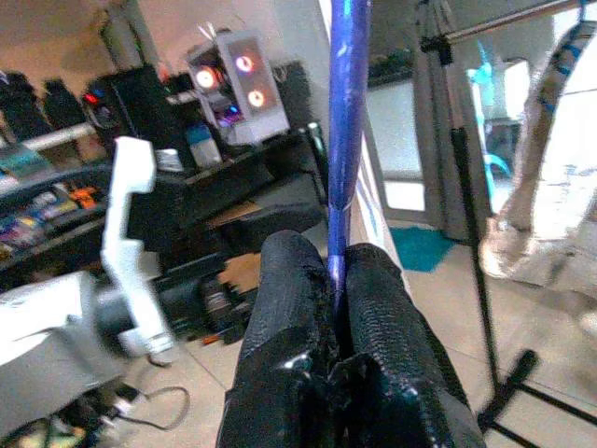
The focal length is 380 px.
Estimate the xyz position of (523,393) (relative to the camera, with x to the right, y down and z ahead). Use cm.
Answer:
(54.9, 41.4, 92.7)

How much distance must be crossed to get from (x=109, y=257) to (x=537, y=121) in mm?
622

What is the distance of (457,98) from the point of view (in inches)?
28.03

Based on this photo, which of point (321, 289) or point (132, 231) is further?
point (132, 231)

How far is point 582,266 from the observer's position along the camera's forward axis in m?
0.552

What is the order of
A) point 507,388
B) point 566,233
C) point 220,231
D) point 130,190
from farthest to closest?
point 507,388 → point 566,233 → point 220,231 → point 130,190

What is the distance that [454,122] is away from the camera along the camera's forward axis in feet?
2.392

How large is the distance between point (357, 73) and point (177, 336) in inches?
6.66

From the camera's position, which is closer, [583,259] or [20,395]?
[20,395]

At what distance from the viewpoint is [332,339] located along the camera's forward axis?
0.065 m

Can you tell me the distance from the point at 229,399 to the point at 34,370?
15.9 cm

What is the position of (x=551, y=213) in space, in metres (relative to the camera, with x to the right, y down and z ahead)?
(0.341, -0.013, 0.512)

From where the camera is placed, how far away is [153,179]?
0.163m

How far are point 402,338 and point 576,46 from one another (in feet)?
2.012

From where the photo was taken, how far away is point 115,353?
195 mm

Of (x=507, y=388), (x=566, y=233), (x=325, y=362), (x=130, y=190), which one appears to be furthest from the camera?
(x=507, y=388)

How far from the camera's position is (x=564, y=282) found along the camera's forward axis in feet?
1.949

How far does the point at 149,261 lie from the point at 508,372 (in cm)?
108.2

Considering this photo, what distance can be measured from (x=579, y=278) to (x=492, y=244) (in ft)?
0.416

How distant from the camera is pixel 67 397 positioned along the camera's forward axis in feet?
0.614

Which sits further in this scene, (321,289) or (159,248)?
(159,248)

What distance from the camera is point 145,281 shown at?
183 mm

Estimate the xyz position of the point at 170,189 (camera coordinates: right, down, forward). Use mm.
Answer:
(-57, -15, 170)
